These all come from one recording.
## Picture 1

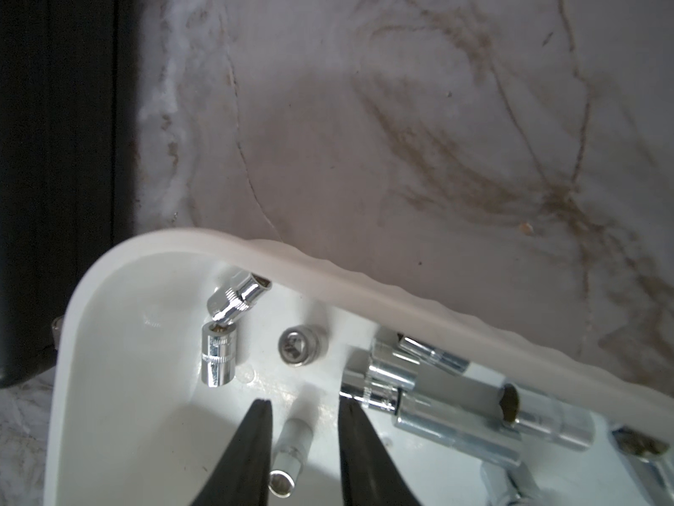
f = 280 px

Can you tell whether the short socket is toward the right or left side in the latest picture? left
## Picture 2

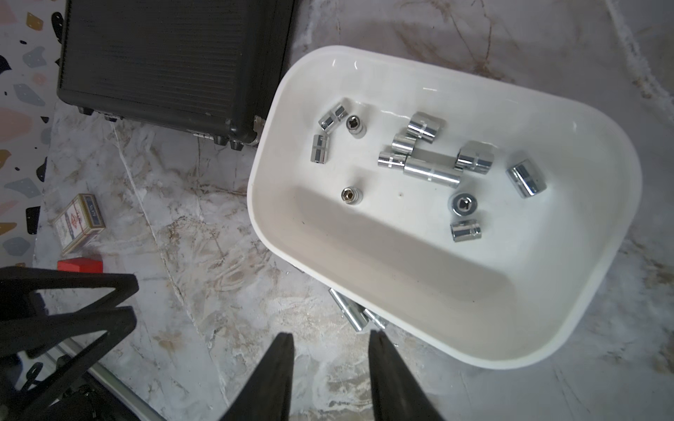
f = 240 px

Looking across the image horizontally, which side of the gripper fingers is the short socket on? right
